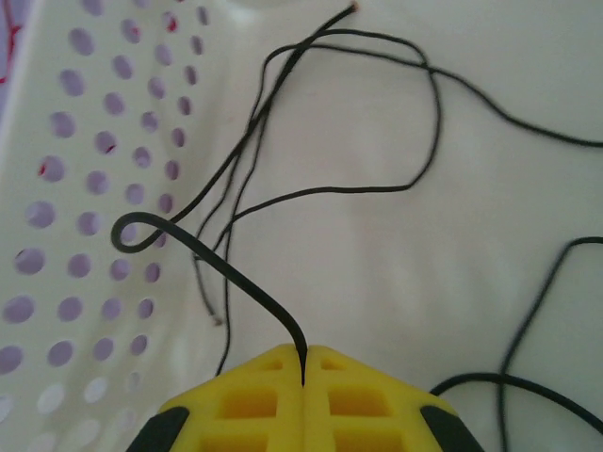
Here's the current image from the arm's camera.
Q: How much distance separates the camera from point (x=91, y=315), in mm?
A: It's about 134 millimetres away.
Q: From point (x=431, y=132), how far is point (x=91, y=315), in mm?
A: The distance is about 140 millimetres.
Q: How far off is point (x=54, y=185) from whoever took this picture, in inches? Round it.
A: The depth is 5 inches.
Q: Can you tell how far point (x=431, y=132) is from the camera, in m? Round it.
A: The camera is 0.13 metres from point (x=431, y=132).
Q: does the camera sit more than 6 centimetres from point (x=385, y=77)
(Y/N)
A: Y
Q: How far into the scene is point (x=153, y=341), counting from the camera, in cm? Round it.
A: The depth is 16 centimetres.
